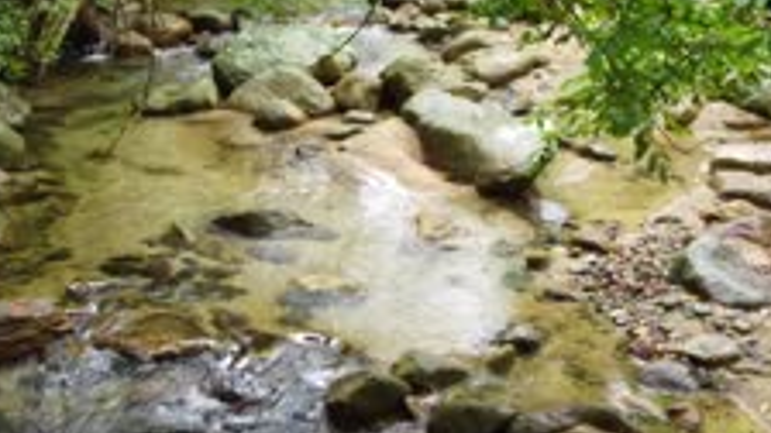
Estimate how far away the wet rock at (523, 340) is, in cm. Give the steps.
Endpoints: (497, 338), (545, 338)
True size ≈ 26.4 cm
Size in pixels = 545 - 497 = 48 px
Focal length ≈ 1040 px
Distance from the camera = focal length × true size / size in pixels = 1040 × 26.4 / 48 = 572.0 cm
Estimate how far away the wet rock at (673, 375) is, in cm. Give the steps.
Endpoints: (638, 372), (699, 380)
True size ≈ 30.8 cm
Size in pixels = √((699 - 638)² + (380 - 372)²) = 62 px
Distance from the camera = focal length × true size / size in pixels = 1040 × 30.8 / 62 = 516.6 cm
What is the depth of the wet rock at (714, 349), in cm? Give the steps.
Endpoints: (678, 353), (742, 348)
True size ≈ 33.4 cm
Size in pixels = √((742 - 678)² + (353 - 348)²) = 64 px
Distance from the camera = focal length × true size / size in pixels = 1040 × 33.4 / 64 = 542.8 cm
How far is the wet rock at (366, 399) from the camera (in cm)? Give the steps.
Endpoints: (324, 410), (407, 387)
True size ≈ 40.7 cm
Size in pixels = √((407 - 324)² + (410 - 387)²) = 86 px
Distance from the camera = focal length × true size / size in pixels = 1040 × 40.7 / 86 = 492.2 cm
